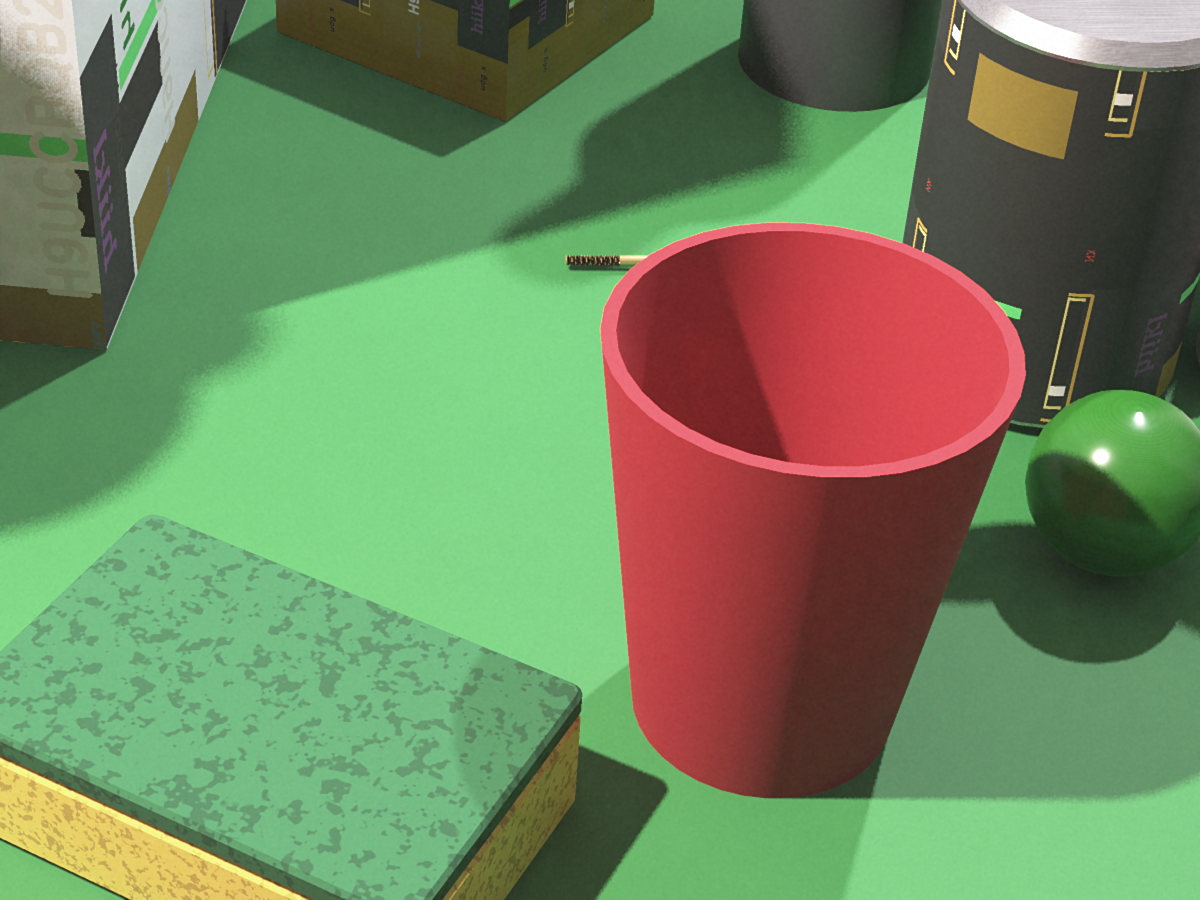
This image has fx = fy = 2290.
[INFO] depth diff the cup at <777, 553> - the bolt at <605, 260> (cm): -19.7
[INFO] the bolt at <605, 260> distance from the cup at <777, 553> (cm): 21.1
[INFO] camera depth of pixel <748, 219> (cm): 64.2
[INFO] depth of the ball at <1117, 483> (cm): 50.6
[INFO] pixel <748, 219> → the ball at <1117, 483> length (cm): 17.0
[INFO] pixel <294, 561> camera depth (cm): 52.2
